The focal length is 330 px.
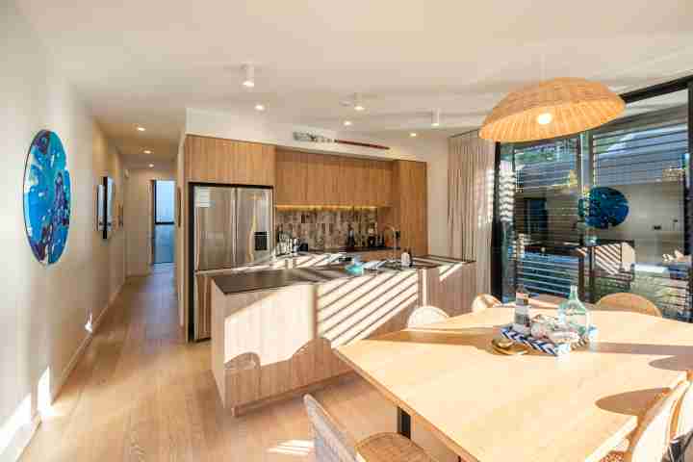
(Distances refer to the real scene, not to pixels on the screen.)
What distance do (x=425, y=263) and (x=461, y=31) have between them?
7.02ft

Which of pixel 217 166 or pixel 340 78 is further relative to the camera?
pixel 217 166

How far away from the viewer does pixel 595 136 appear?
11.8 feet

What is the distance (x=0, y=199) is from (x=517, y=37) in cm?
333

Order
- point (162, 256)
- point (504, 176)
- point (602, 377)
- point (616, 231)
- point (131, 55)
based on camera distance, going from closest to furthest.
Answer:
point (602, 377) → point (131, 55) → point (616, 231) → point (504, 176) → point (162, 256)

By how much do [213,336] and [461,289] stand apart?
98.4 inches

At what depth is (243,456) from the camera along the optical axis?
1973 millimetres

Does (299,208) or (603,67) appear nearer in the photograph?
(603,67)

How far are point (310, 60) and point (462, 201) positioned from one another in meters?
3.39

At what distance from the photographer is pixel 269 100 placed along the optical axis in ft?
11.6

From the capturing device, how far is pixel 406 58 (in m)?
2.62

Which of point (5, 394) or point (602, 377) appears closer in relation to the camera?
point (602, 377)

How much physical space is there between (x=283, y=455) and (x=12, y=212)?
2.14 m

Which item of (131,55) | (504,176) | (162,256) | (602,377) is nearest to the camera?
(602,377)

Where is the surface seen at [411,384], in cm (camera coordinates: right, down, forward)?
(26, 62, 132)

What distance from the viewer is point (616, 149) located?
3430 millimetres

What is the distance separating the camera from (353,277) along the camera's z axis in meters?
2.81

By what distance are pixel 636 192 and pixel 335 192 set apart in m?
3.55

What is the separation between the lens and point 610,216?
3.50 m

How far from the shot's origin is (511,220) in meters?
4.60

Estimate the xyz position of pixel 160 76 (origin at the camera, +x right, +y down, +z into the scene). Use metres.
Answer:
(-1.63, -1.36, 2.90)

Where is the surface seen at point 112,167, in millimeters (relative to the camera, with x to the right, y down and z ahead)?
(-3957, -1064, 5574)

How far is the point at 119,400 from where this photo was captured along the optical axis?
254 centimetres
